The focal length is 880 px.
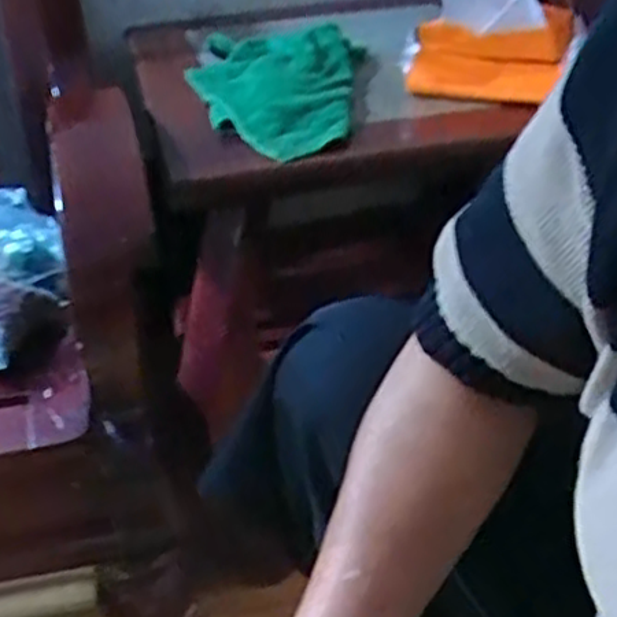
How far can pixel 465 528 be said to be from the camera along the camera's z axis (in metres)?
0.443

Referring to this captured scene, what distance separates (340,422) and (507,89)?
0.426 m

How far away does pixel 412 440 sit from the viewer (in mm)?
435

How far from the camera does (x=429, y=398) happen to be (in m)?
0.437

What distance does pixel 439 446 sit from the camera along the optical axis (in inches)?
17.18

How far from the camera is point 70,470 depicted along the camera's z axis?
0.756 m

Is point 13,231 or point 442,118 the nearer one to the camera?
point 442,118

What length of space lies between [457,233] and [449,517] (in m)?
0.140

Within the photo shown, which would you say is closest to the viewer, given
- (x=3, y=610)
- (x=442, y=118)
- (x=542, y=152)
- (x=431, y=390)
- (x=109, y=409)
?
(x=542, y=152)

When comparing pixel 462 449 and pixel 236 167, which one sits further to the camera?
pixel 236 167

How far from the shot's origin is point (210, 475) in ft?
1.972

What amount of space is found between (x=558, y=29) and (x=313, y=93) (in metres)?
0.226

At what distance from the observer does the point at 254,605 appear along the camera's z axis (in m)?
0.953

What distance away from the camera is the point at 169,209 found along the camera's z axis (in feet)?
2.414

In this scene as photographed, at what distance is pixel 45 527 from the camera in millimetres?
795

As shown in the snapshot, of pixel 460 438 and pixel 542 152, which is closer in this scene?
pixel 542 152

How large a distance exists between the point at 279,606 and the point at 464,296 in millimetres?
651

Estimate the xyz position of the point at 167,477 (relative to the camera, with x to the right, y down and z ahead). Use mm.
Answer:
(-134, 161, 819)

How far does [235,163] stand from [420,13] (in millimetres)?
478

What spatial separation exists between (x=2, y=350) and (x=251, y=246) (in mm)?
247

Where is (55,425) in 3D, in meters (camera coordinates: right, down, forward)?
(-0.220, 0.102, 0.745)

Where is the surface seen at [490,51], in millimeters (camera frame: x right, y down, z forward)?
(163, -231, 824)

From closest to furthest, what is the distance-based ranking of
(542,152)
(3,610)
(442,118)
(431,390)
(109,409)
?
(542,152), (431,390), (109,409), (442,118), (3,610)
